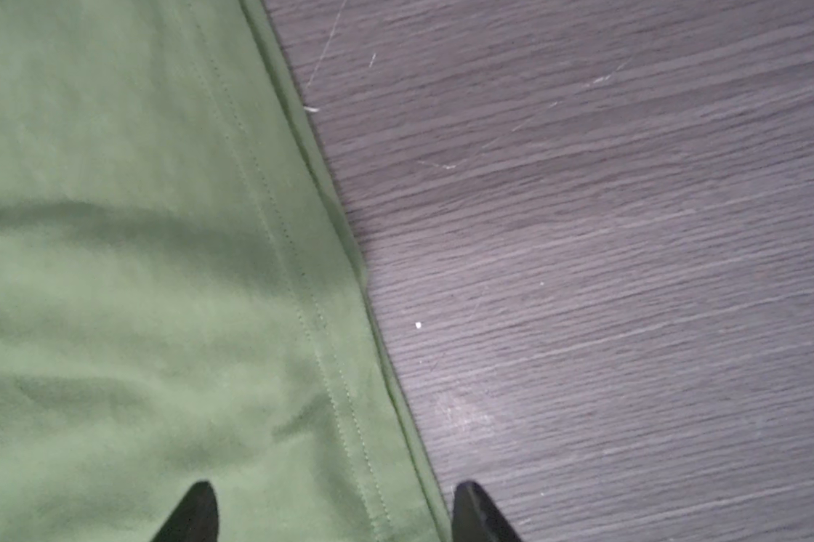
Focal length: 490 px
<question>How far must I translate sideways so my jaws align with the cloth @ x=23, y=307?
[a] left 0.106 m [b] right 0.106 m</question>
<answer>[a] left 0.106 m</answer>
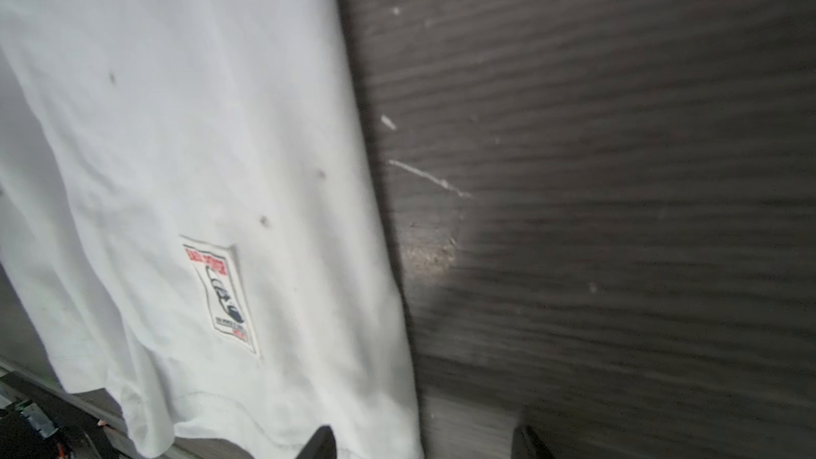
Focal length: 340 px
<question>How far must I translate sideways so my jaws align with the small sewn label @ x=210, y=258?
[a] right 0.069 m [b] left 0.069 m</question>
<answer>[b] left 0.069 m</answer>
